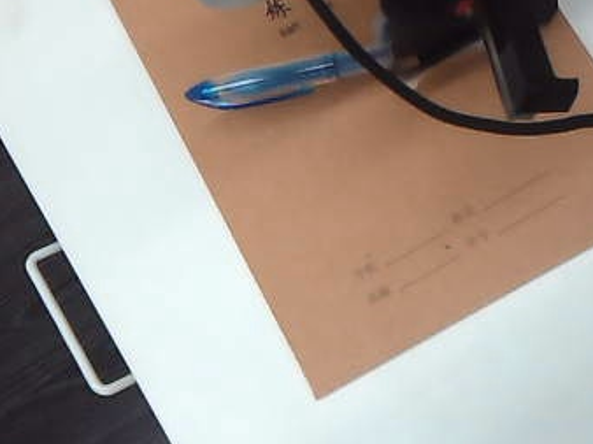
<question>Find a blue pen. Give the pixel, then the depth in inches. If it isn't there, say 'absent'.</question>
<answer>(281, 81), 14.2 inches</answer>
<question>Please tell me the depth of the point at (430, 353) as seen from the camera.</question>
<answer>13.5 inches</answer>
<question>Can the camera see the tan notebook right now? Write 1 for yes and 0 for no.</question>
<answer>1</answer>
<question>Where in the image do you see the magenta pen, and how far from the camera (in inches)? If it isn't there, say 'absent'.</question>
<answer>absent</answer>
